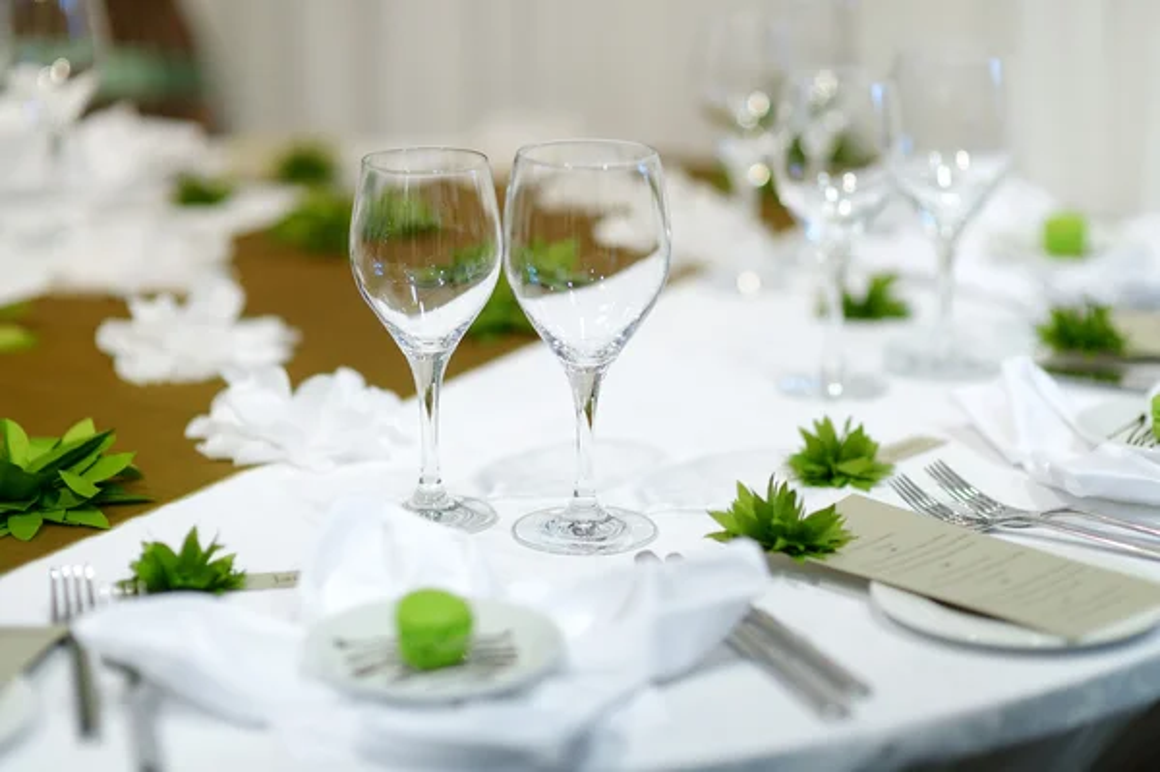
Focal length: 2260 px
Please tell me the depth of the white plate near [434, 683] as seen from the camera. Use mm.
989
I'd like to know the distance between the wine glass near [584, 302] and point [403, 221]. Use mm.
104
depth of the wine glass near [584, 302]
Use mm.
1170
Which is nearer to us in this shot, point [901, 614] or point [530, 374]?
point [901, 614]
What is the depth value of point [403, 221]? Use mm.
1177
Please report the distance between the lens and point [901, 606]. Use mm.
1085
